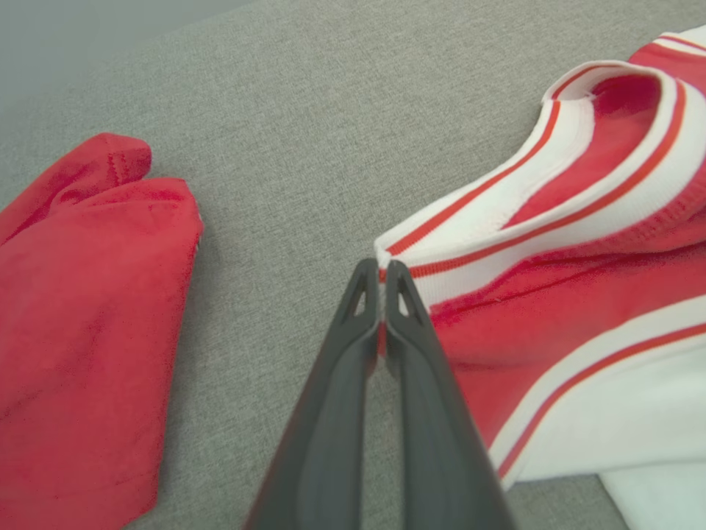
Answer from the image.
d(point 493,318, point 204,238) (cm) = 14.0
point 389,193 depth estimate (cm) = 17.6
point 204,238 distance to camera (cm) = 18.2
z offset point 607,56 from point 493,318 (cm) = 5.7
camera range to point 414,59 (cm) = 21.3
